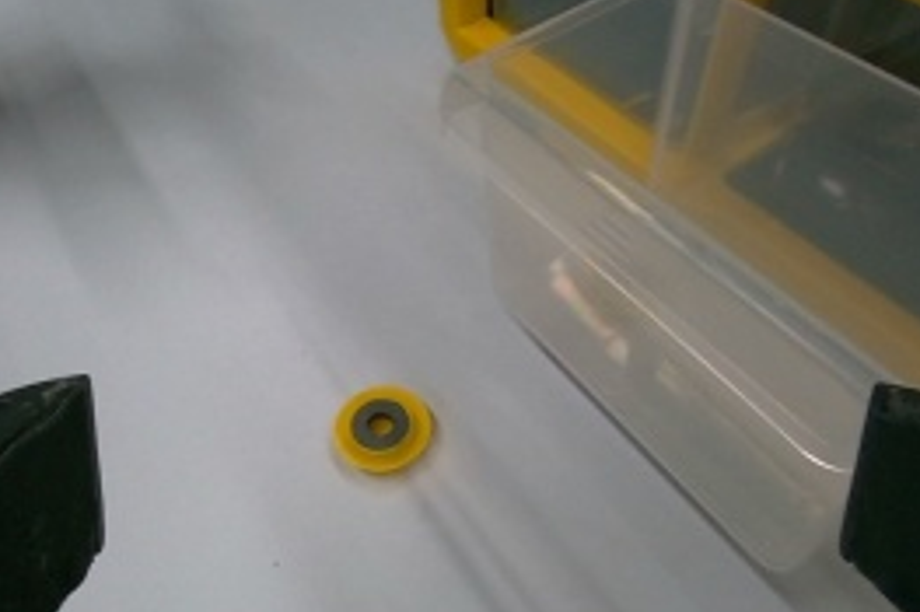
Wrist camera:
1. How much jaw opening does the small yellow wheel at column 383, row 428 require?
Probably around 2.9 cm.
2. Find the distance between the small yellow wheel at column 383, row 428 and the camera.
I'd estimate 23.5 cm.
